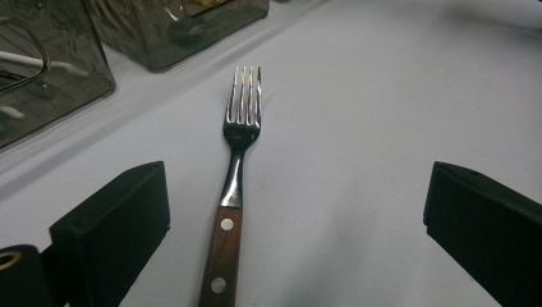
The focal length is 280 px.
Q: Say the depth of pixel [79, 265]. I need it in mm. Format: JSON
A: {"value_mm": 55}
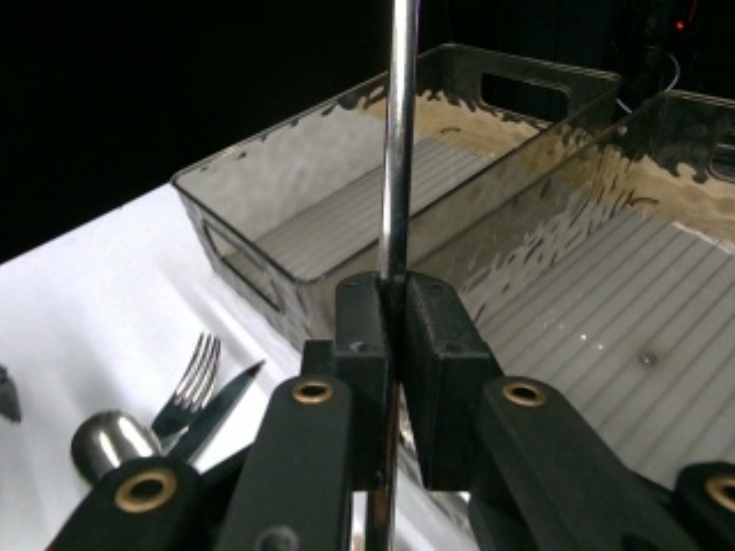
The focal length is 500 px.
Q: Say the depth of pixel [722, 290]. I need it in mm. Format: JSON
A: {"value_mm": 281}
